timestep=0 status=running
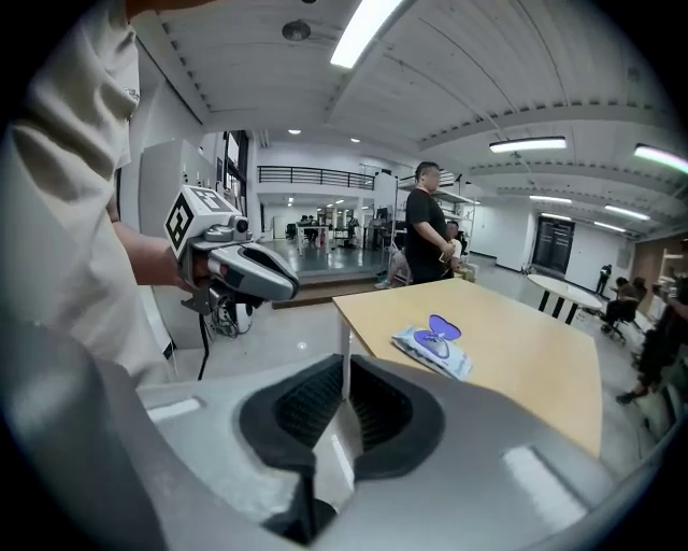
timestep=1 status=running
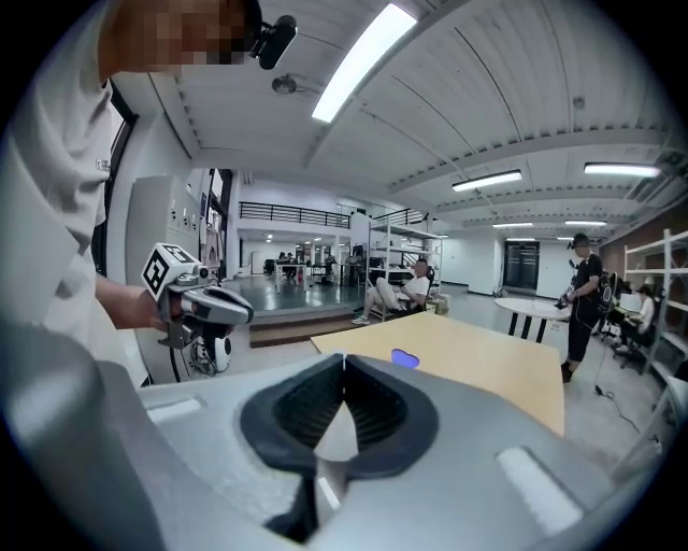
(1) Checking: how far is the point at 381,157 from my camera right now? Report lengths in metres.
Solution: about 2.383 m
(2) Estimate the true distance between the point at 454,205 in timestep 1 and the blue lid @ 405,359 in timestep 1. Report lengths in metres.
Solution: about 4.933 m
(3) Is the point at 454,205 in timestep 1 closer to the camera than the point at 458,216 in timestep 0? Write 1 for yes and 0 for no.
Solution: 0
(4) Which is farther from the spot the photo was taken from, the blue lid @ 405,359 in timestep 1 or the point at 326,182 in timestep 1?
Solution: the point at 326,182 in timestep 1
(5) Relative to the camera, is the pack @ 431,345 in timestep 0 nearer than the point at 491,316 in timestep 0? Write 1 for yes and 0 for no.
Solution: 1
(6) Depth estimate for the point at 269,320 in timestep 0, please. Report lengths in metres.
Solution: about 1.831 m
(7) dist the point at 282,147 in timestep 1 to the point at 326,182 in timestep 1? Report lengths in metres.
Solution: about 1.104 m
